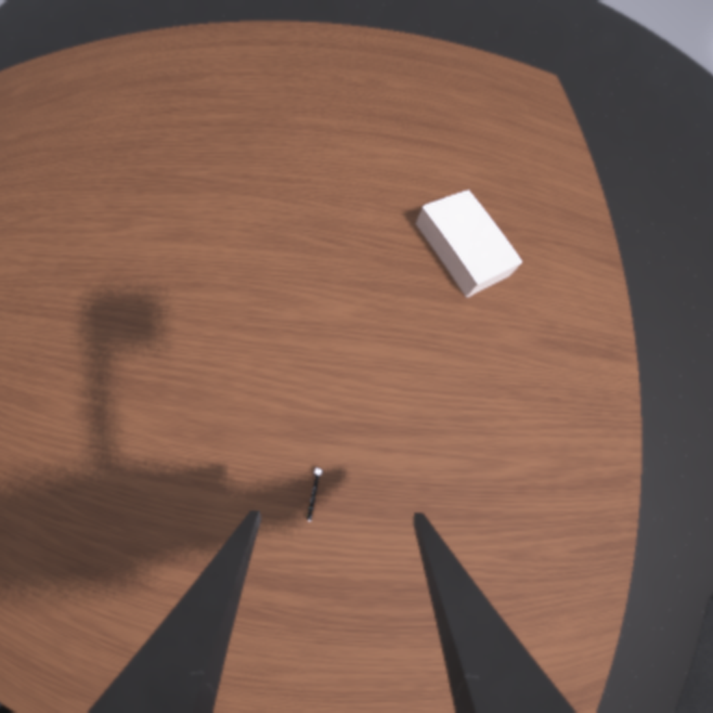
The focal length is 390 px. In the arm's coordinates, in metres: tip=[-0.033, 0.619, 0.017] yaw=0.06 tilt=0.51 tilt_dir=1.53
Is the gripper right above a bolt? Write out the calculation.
Bolt: pixel (312, 498)
Spot straight below the gripper: (331, 504)
Error right in the image: about -0.010 m
Error up in the image: about 0.003 m
Image right, in the arm's axes = (cos(yaw), sin(yaw)) = (cos(0.06), sin(0.06)) = (0.998, 0.060)
Image up, in the arm's axes = (-sin(yaw), cos(yaw)) = (-0.060, 0.998)
Move = error right * image right + error up * image up = -0.010 * (0.998, 0.060) + 0.003 * (-0.060, 0.998) = (-0.010, 0.002) m
Goal = tip + move = (-0.033, 0.619) + (-0.010, 0.002) = (-0.043, 0.621) m
Length of the move = sqrt((-0.010)^2 + 0.002^2) = 0.010 m
Lined up (within 0.02 m)? 0.010 < 0.02, so yes
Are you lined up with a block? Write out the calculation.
Block: pixel (466, 242)
Spot straight below the gripper: (331, 504)
Error right in the image: about 0.076 m
Error up in the image: about 0.146 m
Image right, in the arm's axes = (cos(yaw), sin(yaw)) = (cos(0.06), sin(0.06)) = (0.998, 0.060)
Image up, in the arm's axes = (-sin(yaw), cos(yaw)) = (-0.060, 0.998)
Move = error right * image right + error up * image up = 0.076 * (0.998, 0.060) + 0.146 * (-0.060, 0.998) = (0.067, 0.150) m
Goal = tip + move = (-0.033, 0.619) + (0.067, 0.150) = (0.034, 0.769) m
Length of the move = sqrt(0.067^2 + 0.150^2) = 0.164 m
Lined up (within 0.02 m)? 0.164 >= 0.02, so no
